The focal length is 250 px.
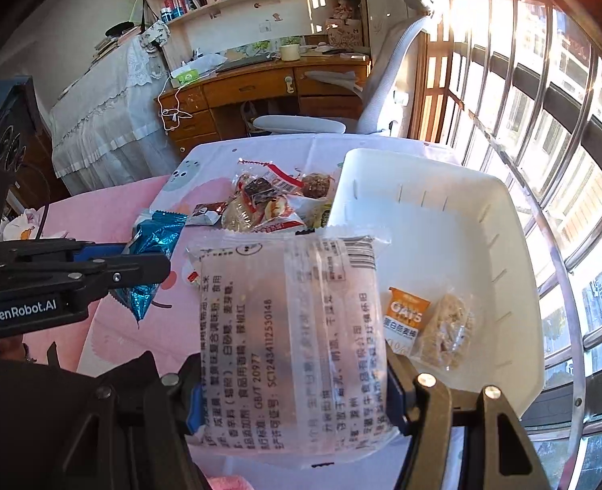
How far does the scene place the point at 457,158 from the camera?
43.6 centimetres

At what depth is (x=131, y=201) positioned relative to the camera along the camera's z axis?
0.72m

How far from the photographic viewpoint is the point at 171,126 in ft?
3.89

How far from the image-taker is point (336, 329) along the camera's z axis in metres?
0.08

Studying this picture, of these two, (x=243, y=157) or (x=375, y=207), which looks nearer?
(x=375, y=207)

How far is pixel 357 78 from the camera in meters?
0.88

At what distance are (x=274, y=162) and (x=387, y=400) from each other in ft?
1.56

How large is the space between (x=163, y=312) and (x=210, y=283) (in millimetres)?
287

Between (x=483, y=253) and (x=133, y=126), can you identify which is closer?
(x=483, y=253)

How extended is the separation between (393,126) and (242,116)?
45.21 inches

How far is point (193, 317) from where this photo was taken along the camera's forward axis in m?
0.30

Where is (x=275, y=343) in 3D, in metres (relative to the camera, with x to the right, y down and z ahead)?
(-0.009, 0.033, 0.077)

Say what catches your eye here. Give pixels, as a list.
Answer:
- clear printed packet (293, 335)
- white bin (517, 271)
- clear-wrapped oat bar (449, 331)

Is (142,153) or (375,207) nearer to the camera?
(375,207)

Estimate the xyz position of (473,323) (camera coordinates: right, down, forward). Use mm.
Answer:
(215, 91, 237)

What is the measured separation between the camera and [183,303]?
312 millimetres

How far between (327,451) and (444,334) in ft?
0.67

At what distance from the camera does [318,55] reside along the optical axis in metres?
0.96
